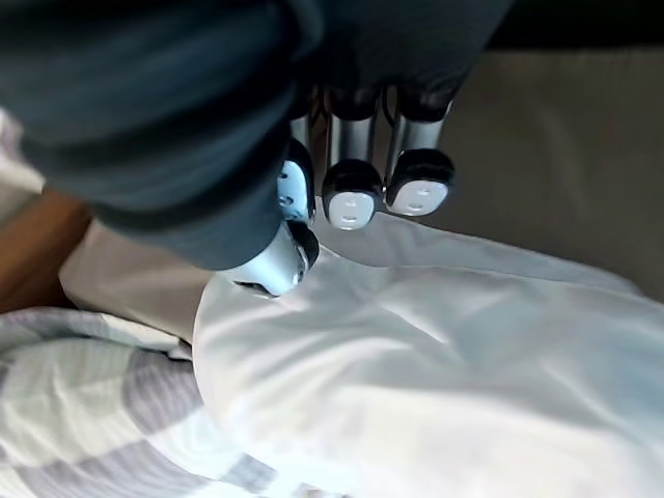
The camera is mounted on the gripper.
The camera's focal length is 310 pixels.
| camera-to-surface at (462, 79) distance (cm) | 7.3 |
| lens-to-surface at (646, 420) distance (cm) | 15.3 |
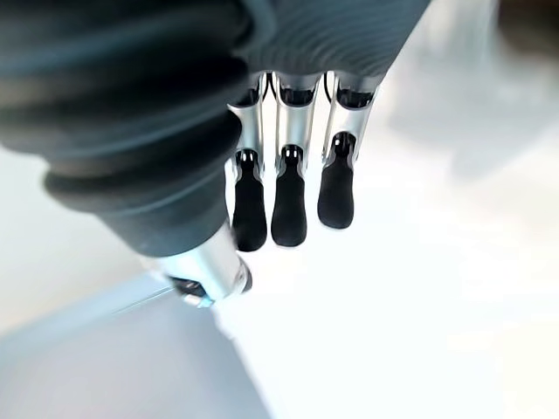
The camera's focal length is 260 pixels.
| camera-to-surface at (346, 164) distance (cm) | 12.6 |
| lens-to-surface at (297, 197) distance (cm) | 13.2 |
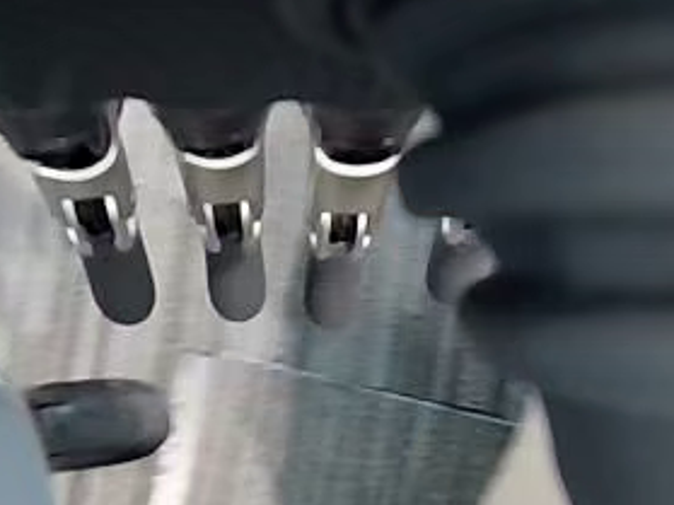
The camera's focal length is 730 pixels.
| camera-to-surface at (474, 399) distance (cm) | 63.1 |
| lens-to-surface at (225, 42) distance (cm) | 8.2 |
